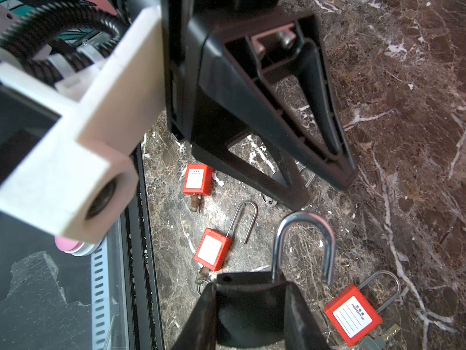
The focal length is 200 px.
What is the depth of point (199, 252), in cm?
28.4
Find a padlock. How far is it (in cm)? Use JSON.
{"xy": [353, 315], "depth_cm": 21.6}
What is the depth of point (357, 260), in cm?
24.5
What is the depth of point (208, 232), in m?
0.29
